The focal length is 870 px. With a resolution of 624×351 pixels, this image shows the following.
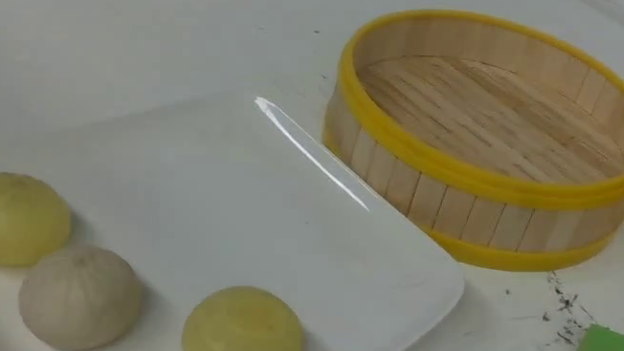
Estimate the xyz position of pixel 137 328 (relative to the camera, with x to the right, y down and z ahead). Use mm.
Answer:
(-80, 71, 408)

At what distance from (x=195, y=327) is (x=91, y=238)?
0.315ft

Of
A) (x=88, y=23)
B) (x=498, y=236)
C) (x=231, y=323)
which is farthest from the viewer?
(x=88, y=23)

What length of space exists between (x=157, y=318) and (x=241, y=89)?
0.202m

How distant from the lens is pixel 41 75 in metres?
0.566

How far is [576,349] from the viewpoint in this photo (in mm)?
432

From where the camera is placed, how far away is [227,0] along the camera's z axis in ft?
2.269

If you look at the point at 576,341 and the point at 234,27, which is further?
the point at 234,27

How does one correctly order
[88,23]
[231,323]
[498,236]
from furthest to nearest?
[88,23], [498,236], [231,323]

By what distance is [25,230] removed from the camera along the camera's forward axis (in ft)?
1.417

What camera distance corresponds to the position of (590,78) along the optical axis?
0.571 m

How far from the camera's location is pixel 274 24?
0.674 m

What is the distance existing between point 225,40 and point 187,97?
3.29 inches

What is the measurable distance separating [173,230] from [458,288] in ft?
0.503

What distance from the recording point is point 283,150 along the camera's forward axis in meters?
0.533

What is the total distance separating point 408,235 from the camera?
18.95 inches

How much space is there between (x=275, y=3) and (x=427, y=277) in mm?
320

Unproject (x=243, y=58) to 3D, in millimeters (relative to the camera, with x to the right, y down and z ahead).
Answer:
(-48, -83, 626)

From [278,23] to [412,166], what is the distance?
0.786 ft

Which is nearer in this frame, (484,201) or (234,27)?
(484,201)

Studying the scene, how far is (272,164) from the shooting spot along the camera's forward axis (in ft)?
1.709

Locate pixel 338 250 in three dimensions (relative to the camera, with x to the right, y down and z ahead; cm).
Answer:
(1.4, 4.0, 46.9)

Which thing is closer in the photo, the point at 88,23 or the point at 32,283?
the point at 32,283
